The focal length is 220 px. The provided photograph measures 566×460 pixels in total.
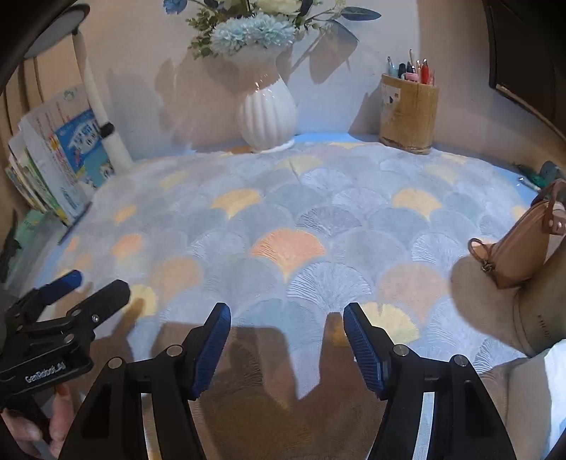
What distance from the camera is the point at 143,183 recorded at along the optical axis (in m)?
0.301

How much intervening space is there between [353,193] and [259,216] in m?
0.096

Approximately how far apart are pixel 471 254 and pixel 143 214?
0.365 meters

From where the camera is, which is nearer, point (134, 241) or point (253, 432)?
point (253, 432)

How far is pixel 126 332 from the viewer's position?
135mm

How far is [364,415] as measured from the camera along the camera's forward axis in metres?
0.088

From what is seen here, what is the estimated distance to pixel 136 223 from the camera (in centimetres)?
22.9

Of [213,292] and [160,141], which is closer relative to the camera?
[213,292]

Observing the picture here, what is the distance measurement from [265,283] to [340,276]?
0.173ft

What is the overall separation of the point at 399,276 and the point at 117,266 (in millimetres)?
268

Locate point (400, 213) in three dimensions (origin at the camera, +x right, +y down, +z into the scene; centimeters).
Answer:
(10.7, -3.4, 17.9)

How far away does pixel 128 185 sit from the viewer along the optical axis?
29.9 centimetres

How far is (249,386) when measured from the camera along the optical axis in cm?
10.7

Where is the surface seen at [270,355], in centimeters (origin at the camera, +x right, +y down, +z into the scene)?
(-0.9, 6.2, 11.9)

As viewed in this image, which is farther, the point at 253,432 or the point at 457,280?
the point at 457,280

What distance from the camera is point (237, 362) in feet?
0.385

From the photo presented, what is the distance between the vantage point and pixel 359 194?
203 millimetres
